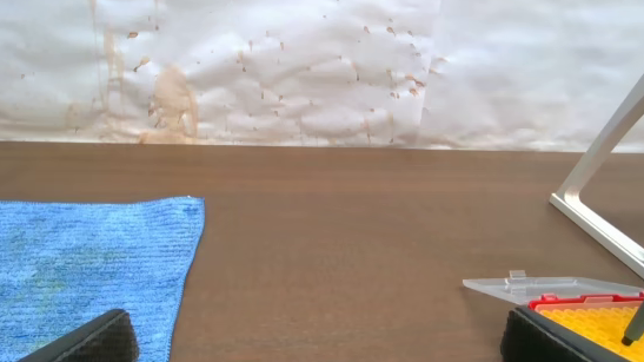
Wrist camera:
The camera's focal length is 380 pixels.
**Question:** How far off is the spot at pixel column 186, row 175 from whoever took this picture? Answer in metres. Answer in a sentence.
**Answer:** The z-distance from the camera to the spot at pixel column 186, row 175 is 0.503 metres.

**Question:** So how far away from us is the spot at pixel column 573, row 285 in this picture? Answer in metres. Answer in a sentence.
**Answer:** The distance from the camera to the spot at pixel column 573, row 285 is 0.373 metres.

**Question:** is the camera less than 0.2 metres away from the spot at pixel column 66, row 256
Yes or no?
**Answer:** no

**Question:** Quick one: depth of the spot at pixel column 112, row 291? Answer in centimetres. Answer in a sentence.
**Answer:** In this image, the depth of the spot at pixel column 112, row 291 is roughly 30.8 centimetres.

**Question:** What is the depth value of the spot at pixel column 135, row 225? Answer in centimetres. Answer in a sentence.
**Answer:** The camera is separated from the spot at pixel column 135, row 225 by 39.0 centimetres.

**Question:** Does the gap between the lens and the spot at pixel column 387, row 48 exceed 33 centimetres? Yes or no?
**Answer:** yes

